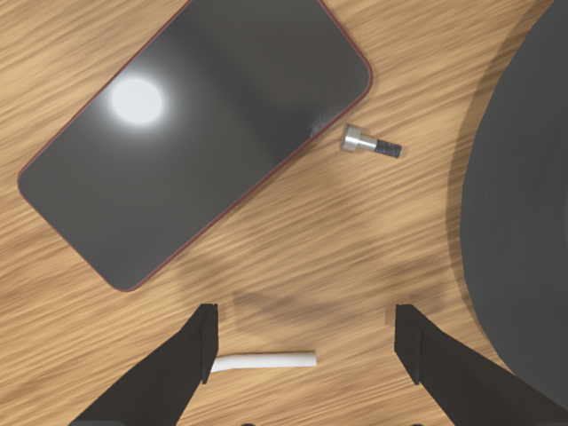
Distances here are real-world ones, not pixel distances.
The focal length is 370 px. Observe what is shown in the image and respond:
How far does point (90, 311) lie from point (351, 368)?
134mm

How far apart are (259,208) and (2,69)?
0.126 metres

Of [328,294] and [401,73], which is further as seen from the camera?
[328,294]

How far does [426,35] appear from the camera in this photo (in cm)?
14.8

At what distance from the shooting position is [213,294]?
0.586 feet

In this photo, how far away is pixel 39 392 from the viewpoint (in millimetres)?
196

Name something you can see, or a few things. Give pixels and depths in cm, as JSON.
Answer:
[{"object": "phone", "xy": [193, 130], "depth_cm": 15.3}, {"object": "bolt", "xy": [366, 143], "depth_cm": 15.1}]

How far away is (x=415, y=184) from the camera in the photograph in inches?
6.39

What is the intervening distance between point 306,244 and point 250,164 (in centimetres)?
4.6

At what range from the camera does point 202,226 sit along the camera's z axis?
0.162 meters

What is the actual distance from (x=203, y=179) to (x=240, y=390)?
0.111 m

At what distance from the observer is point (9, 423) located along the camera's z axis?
0.661 ft

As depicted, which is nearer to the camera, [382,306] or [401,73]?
[401,73]

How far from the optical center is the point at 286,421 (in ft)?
0.635

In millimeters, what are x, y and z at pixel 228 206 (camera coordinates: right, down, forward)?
(-24, -3, 160)

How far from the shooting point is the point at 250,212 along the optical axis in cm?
16.8

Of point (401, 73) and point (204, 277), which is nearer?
point (401, 73)

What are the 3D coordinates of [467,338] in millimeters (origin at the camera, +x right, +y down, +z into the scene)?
(89, 61, 178)
